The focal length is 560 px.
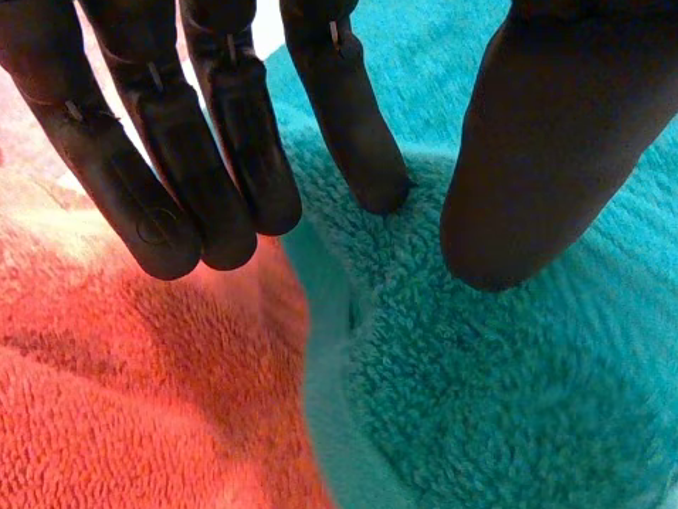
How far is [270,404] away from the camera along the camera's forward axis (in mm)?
171

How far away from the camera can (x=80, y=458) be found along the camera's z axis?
0.422ft

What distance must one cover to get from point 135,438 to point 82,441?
1.4 cm

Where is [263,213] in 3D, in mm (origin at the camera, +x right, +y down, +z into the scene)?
(-18, -10, 132)

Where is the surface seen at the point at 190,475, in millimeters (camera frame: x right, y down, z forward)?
(-41, 61, 148)

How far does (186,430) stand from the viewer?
0.504ft

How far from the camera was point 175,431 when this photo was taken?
150 mm

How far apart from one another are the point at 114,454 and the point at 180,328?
43 millimetres

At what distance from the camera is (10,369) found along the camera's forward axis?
4.96 inches

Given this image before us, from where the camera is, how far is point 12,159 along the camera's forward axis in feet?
1.759

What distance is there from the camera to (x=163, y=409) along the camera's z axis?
15.3cm

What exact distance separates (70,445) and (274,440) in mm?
60

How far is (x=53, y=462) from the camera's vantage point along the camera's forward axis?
0.124 meters

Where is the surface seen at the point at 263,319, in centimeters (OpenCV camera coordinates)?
(-2.5, 2.1, 17.9)

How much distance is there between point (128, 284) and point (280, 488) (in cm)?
7.6

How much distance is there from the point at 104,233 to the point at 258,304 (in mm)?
53

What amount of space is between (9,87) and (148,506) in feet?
1.701

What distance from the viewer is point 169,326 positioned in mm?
165
